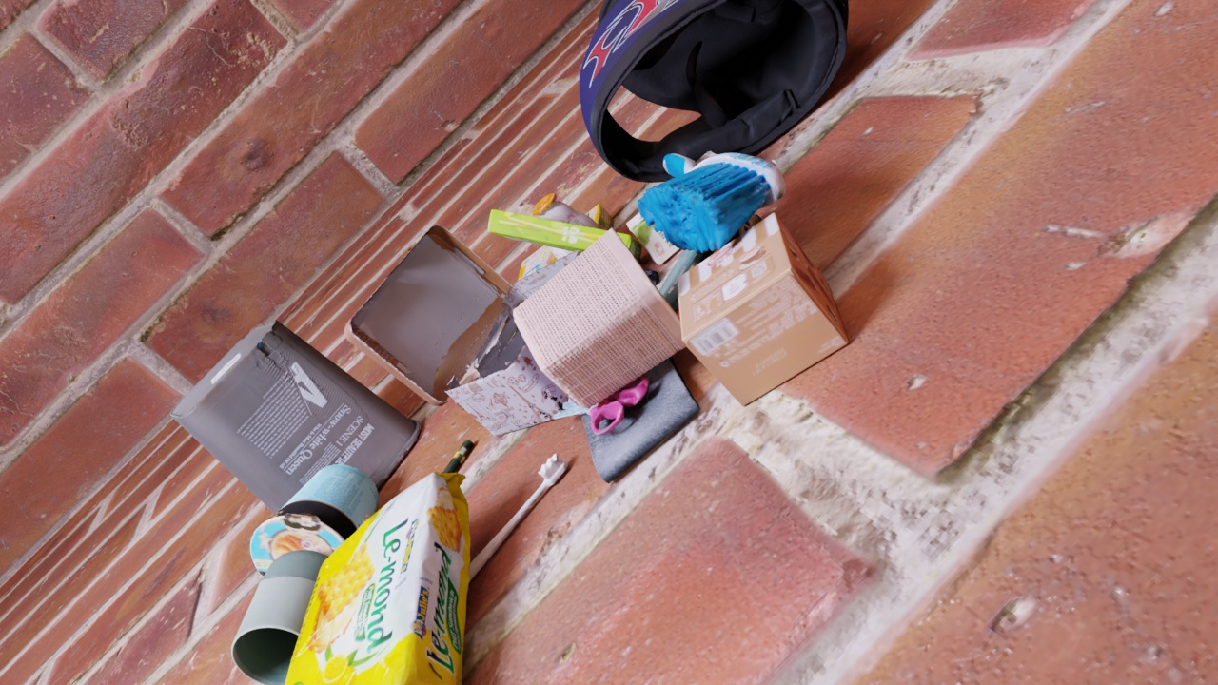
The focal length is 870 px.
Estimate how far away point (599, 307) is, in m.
0.670
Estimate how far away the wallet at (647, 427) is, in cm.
73.1
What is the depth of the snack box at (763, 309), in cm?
64.9
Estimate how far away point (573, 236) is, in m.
0.943
